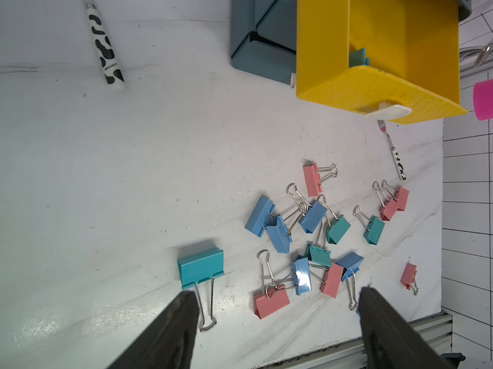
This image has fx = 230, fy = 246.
Q1. Name the side of the cow-pattern handle at (111, 67) where the blue clip at (261, 214) isn't, right or left.
A1. Left.

Q2. If the robot turns its camera a little to the right, does the cow-pattern handle at (111, 67) move toward the middle of the view?
A2. No.

Q3. If y grows downward from the top of the photo, does the blue clip at (261, 214) have a smaller y than the cow-pattern handle at (111, 67)?
A3. No.

Q4. Suppose someone exchanges the positions of the teal binder clip at (373, 228) and the blue clip at (261, 214); where would the blue clip at (261, 214) sit relative to the teal binder clip at (373, 228) in the photo, right or left?
A4. Right.

